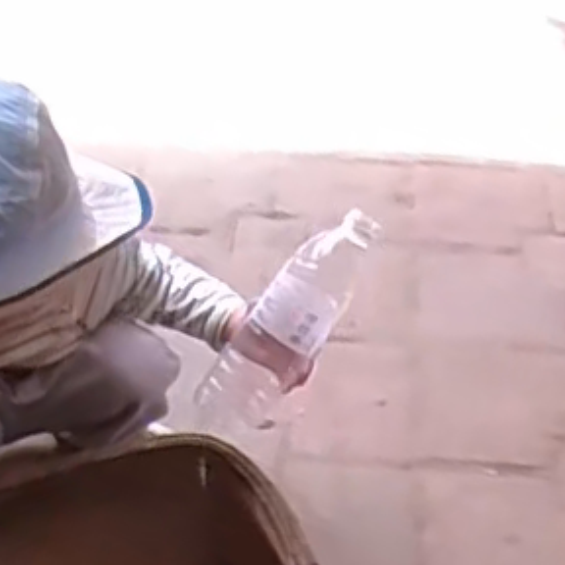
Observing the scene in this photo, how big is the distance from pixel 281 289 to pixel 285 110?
1158mm

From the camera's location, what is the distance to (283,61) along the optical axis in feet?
7.22

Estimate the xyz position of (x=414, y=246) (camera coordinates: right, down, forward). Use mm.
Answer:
(191, -52, 1590)

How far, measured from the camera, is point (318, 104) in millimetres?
2103

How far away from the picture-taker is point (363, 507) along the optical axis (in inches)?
47.19

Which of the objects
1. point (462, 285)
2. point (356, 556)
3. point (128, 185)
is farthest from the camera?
point (462, 285)

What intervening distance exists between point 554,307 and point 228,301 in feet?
1.96

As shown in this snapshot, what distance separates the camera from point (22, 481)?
101.5 centimetres

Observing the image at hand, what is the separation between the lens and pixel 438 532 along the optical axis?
1183 millimetres

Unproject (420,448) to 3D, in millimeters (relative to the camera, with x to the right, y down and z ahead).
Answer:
(160, 192, 1278)

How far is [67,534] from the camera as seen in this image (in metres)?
1.02

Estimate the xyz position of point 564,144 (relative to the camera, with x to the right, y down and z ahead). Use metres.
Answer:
(0.509, -0.250, 1.989)

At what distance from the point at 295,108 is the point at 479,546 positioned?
1115 millimetres

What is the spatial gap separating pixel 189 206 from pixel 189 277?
548 mm

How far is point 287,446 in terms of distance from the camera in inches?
50.01

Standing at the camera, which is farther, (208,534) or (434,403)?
(434,403)

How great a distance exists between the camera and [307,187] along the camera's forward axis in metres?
1.74

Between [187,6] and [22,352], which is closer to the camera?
[22,352]

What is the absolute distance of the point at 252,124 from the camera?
78.87 inches

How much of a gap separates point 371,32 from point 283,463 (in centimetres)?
126.1

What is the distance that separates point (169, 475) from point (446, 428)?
39.7cm

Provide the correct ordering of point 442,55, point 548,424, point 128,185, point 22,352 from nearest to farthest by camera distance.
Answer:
point 128,185
point 22,352
point 548,424
point 442,55
